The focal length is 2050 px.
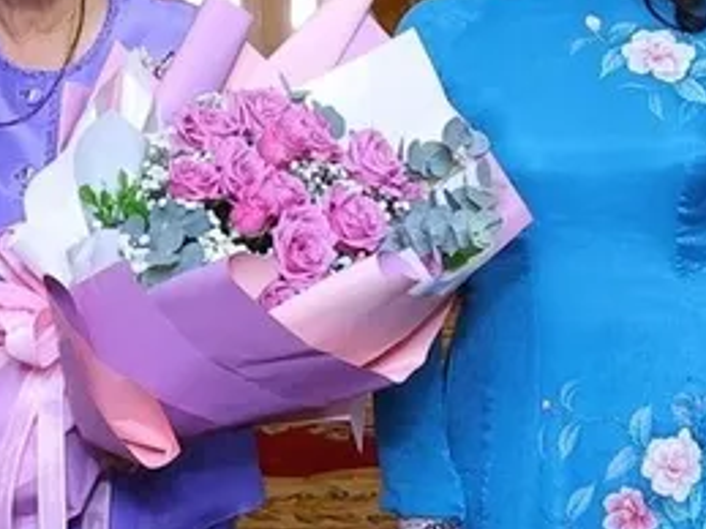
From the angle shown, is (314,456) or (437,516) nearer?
(437,516)

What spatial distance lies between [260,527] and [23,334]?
3.67 m

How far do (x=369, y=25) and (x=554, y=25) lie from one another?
30cm

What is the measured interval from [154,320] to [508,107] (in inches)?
22.4

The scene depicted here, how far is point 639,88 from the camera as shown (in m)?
2.01

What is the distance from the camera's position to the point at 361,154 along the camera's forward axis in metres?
1.62

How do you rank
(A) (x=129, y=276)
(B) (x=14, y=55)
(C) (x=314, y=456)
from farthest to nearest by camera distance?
(C) (x=314, y=456) > (B) (x=14, y=55) > (A) (x=129, y=276)

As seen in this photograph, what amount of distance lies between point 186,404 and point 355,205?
8.4 inches

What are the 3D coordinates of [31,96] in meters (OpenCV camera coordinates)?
(-0.30, -0.16, 1.93)

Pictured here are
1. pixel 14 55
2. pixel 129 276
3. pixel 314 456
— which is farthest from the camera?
pixel 314 456

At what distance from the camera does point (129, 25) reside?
1.98m

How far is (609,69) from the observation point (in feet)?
6.60

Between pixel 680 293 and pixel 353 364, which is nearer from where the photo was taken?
pixel 353 364

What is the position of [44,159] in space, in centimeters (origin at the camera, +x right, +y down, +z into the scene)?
(-29, -10, 191)

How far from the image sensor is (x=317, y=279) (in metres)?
1.57

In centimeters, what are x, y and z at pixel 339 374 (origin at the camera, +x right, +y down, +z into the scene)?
(-1, 9, 164)

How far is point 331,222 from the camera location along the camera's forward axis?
1.58 meters

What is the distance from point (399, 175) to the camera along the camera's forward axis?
5.33 ft

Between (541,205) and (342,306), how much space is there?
18.7 inches

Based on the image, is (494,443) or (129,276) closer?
(129,276)

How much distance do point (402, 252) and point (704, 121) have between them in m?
0.54

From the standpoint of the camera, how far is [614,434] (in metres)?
2.00

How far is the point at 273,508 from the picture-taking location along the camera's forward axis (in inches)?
221
